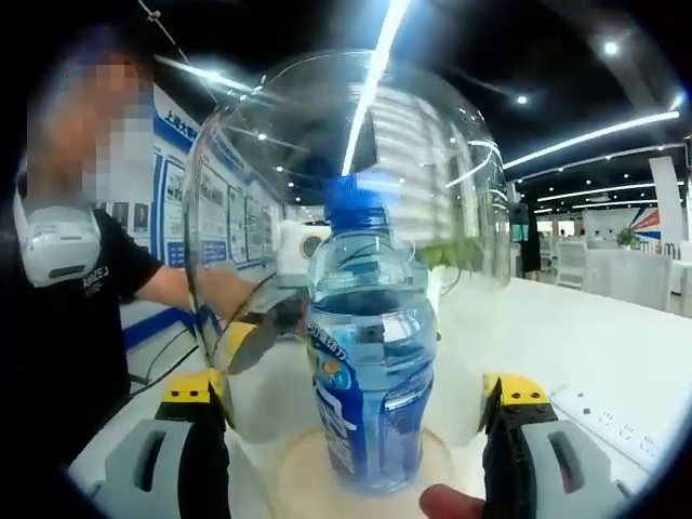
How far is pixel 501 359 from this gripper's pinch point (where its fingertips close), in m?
0.302

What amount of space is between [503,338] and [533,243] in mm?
3809

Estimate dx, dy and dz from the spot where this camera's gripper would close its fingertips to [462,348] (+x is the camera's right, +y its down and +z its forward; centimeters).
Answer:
(18.2, 9.4, 23.8)

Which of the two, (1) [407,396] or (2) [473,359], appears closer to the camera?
(1) [407,396]

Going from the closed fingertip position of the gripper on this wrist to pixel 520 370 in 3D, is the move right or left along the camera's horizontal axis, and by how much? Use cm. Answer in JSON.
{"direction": "right", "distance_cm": 23.5}

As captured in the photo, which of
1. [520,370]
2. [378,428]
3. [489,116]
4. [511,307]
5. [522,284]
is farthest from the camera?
[489,116]

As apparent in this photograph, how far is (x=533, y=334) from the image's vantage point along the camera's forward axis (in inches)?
13.88

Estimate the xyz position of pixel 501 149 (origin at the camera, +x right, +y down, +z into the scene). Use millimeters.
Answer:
(2548, -2050, 3041)

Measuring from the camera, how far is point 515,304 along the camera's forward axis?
564mm

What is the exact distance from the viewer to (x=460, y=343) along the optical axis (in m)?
0.388

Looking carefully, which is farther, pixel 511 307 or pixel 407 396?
pixel 511 307

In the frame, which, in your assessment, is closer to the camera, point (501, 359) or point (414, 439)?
point (414, 439)

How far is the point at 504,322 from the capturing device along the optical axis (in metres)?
0.448

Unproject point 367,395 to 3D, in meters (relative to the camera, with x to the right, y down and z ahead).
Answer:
(0.005, 0.056, 0.089)

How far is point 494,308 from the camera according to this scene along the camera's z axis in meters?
0.557

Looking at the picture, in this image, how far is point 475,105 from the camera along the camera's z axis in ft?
7.257

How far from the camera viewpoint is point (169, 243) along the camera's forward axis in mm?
1591

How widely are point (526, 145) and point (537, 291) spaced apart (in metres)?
3.694

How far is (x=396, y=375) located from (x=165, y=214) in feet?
7.587

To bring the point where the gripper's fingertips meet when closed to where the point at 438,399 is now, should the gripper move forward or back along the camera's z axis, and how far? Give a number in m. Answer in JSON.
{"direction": "forward", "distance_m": 0.110}

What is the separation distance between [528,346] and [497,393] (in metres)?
0.363

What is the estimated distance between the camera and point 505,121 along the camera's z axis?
233.3cm

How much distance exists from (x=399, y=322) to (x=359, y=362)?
23 millimetres

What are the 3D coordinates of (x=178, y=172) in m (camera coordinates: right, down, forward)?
(-1.774, -0.946, 1.647)

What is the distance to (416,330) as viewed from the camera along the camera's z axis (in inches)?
3.73

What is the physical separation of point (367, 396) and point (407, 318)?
0.128 feet

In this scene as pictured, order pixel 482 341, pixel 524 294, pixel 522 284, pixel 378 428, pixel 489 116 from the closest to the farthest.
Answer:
pixel 378 428 → pixel 482 341 → pixel 524 294 → pixel 522 284 → pixel 489 116
